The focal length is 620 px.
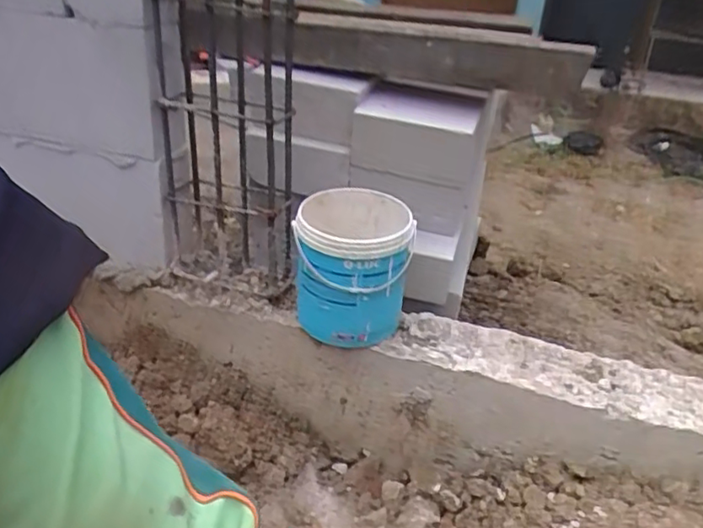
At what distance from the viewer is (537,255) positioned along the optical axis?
1919mm

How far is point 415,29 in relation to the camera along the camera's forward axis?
1.067m

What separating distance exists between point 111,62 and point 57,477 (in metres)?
0.817

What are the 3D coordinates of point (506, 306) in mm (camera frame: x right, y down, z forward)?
(371, 102, 1478)

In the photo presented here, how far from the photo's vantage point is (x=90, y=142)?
38.22 inches

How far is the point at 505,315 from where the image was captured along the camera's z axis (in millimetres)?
1442

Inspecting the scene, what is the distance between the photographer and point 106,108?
0.944 meters

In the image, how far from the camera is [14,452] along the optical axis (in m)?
0.225

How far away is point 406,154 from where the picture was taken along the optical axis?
0.997 metres

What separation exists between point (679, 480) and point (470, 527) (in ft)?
1.005

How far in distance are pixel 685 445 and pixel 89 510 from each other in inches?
34.20

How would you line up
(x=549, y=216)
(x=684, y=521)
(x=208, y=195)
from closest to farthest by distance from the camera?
1. (x=684, y=521)
2. (x=208, y=195)
3. (x=549, y=216)

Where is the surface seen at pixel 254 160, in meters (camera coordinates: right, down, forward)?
(-0.164, -0.174, 1.037)

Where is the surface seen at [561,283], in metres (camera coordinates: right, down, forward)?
(0.551, 0.052, 1.613)

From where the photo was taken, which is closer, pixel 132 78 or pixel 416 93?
pixel 132 78

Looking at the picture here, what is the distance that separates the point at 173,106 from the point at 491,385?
632 millimetres

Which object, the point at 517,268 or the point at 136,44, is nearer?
the point at 136,44

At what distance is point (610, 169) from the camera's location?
2522mm

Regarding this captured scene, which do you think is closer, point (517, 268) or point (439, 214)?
point (439, 214)

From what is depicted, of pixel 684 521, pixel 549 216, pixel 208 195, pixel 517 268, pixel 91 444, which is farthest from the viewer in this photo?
pixel 549 216

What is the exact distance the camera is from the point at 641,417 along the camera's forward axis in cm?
87.5

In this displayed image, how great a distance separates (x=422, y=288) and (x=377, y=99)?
32.3 cm

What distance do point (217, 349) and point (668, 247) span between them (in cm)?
158.8
